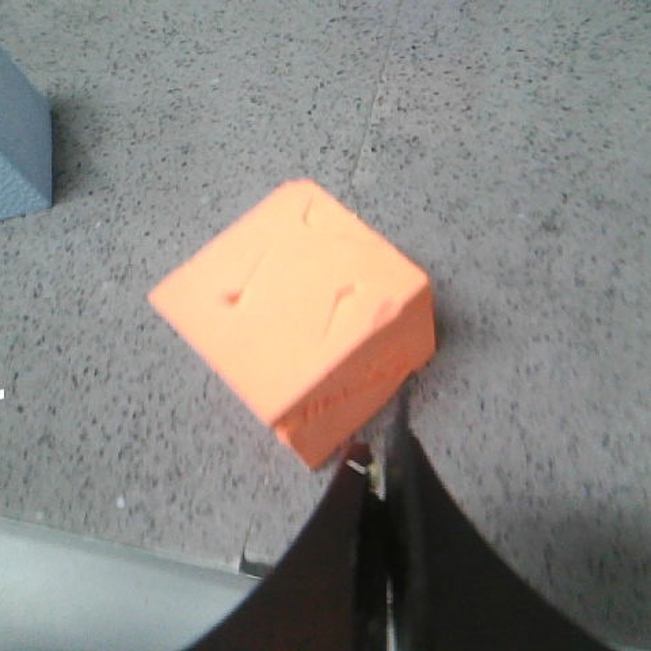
**Question:** What does the orange cube measure across?
**Answer:** Around 7.8 cm

**Question:** What's the distance to the orange cube from the camera position?
**Answer:** Around 19.3 cm

